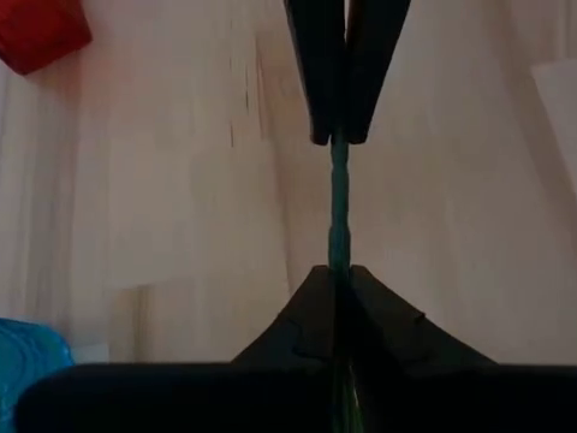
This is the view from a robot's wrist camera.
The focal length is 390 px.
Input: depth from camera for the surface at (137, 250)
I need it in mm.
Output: 209 mm.
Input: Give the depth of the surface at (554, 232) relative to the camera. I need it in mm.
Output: 173 mm.
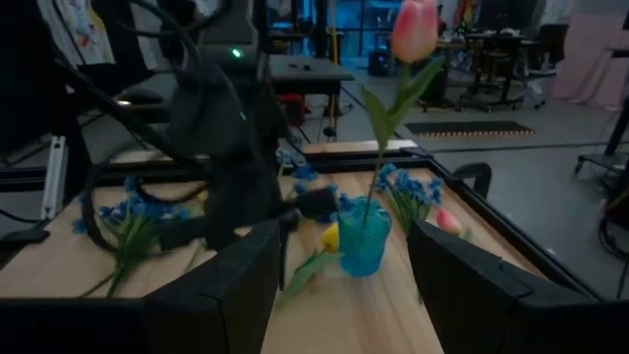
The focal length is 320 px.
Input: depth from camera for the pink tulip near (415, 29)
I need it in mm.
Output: 224 mm.
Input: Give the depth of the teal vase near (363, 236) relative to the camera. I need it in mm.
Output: 395 mm.
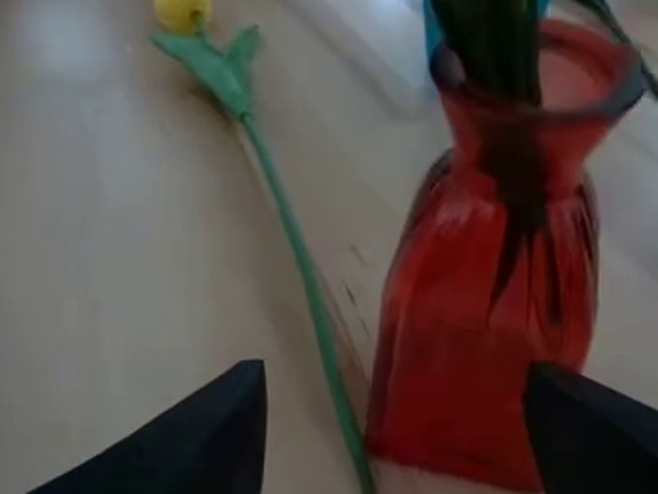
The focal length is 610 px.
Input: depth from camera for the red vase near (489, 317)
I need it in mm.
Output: 127 mm.
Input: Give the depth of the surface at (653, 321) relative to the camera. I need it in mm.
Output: 200 mm.
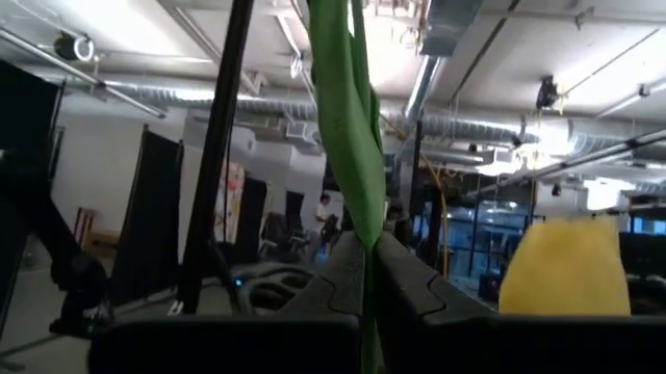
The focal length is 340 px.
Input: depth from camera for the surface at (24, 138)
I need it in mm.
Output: 2034 mm.
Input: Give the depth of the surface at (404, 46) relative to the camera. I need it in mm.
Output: 3219 mm.
